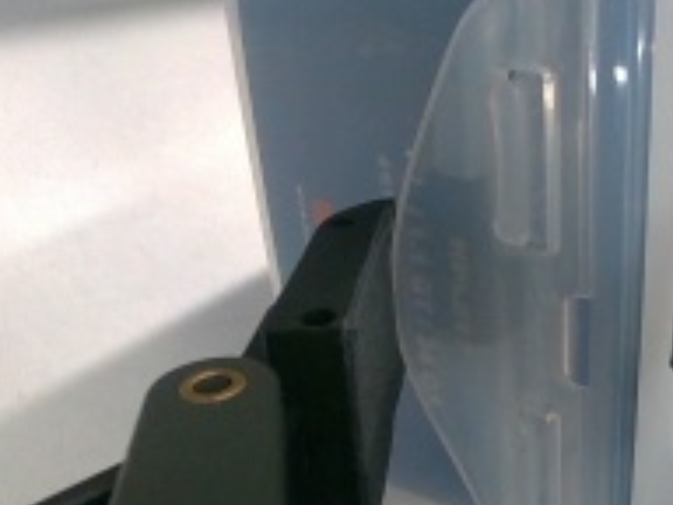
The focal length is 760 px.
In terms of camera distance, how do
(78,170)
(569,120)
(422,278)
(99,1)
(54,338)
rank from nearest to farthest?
(569,120) → (422,278) → (54,338) → (78,170) → (99,1)

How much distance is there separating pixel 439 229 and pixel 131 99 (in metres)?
0.125

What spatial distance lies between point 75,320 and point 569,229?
116mm

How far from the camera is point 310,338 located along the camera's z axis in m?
0.083

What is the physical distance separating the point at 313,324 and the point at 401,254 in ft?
0.145

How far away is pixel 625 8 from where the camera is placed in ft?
0.304

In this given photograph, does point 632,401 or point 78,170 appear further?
point 78,170

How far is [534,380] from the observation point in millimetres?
118

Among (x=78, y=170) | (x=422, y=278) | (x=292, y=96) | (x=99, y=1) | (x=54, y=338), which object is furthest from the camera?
(x=99, y=1)

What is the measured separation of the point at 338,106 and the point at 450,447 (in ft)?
0.217

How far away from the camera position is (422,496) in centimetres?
16.3

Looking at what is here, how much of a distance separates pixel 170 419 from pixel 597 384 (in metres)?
0.065

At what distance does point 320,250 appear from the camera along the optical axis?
102 mm

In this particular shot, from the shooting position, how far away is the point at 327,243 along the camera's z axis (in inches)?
4.11

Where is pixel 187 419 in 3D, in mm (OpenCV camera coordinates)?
(-13, 16, 74)

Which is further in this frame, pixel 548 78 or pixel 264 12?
pixel 264 12

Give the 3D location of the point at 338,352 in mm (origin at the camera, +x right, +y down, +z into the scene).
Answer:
(1, 11, 83)

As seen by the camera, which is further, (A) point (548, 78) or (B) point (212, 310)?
(B) point (212, 310)

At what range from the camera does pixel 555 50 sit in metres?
0.096

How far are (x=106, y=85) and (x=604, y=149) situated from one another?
0.510ft

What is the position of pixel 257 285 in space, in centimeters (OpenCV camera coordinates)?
(-1.9, 0.9, 20.1)

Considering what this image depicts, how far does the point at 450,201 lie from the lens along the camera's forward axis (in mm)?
117

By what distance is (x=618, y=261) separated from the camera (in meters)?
0.101
